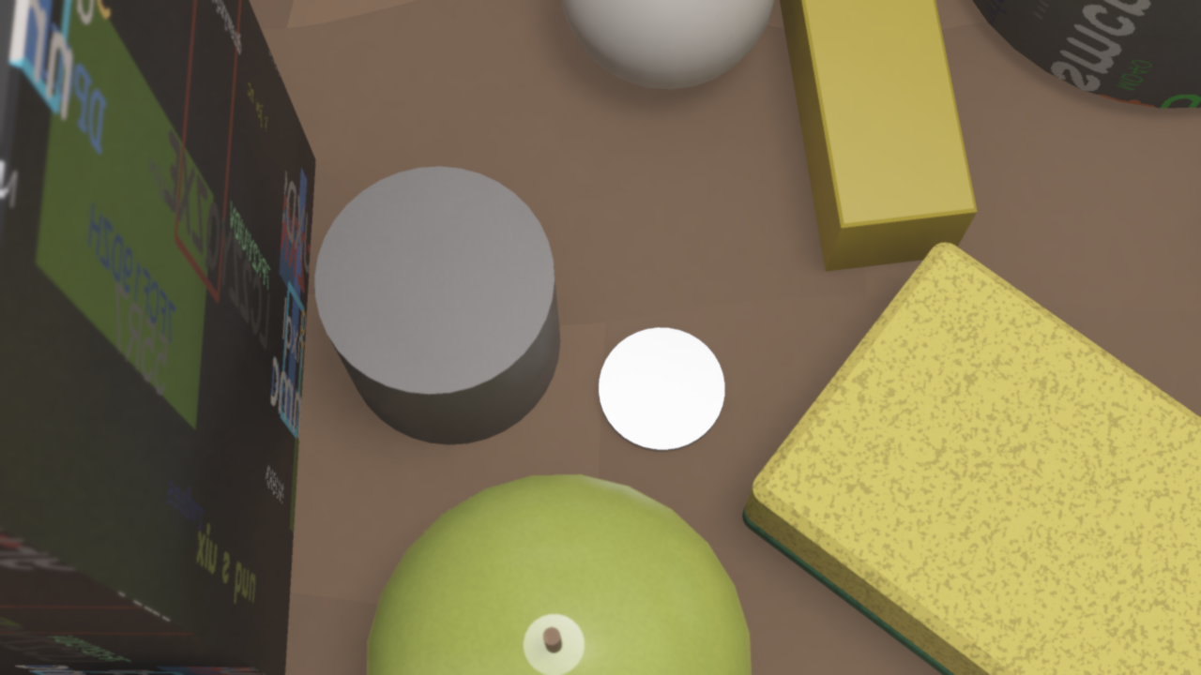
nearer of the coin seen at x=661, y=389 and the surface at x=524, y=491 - the surface at x=524, y=491
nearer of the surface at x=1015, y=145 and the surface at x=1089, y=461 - the surface at x=1089, y=461
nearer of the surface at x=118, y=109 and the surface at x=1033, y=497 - the surface at x=118, y=109
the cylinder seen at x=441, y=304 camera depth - 28.9 centimeters
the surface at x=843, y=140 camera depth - 30.9 centimeters
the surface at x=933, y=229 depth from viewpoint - 31.2 centimeters
